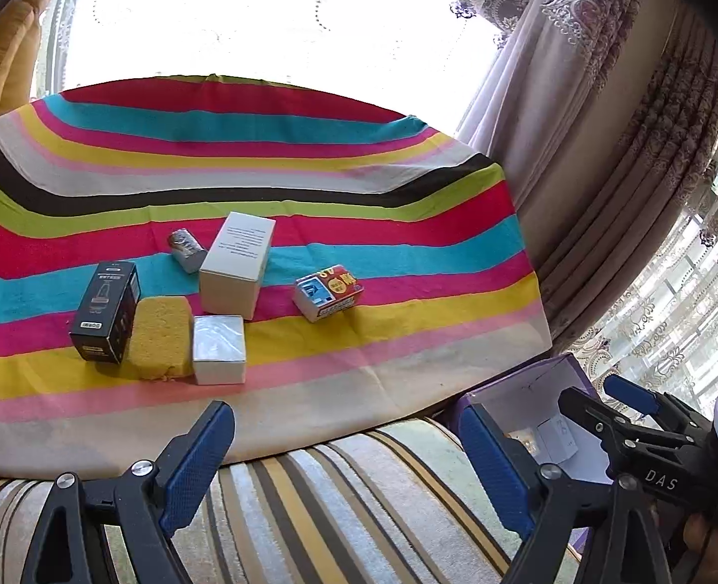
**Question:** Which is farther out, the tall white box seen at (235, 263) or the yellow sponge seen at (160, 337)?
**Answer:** When the tall white box seen at (235, 263) and the yellow sponge seen at (160, 337) are compared by camera distance, the farther is the tall white box.

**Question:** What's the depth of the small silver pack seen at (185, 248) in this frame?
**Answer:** From the viewpoint of this photo, the small silver pack seen at (185, 248) is 27.0 cm away.

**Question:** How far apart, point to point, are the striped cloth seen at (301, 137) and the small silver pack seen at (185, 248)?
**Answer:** The 3D distance between the striped cloth seen at (301, 137) and the small silver pack seen at (185, 248) comes to 42.1 cm.

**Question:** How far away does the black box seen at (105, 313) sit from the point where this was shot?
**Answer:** From where the picture was taken, the black box seen at (105, 313) is about 17.7 cm away.

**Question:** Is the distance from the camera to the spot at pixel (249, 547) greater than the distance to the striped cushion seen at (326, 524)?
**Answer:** no

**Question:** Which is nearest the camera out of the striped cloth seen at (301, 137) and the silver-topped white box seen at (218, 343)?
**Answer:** The nearer to the camera, of the striped cloth seen at (301, 137) and the silver-topped white box seen at (218, 343), is the silver-topped white box.

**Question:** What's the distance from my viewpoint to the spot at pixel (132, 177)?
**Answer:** The distance from the camera to the spot at pixel (132, 177) is 36.1 cm.

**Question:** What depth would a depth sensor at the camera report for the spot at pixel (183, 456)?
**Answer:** From the lens, the spot at pixel (183, 456) is about 6.9 cm away.

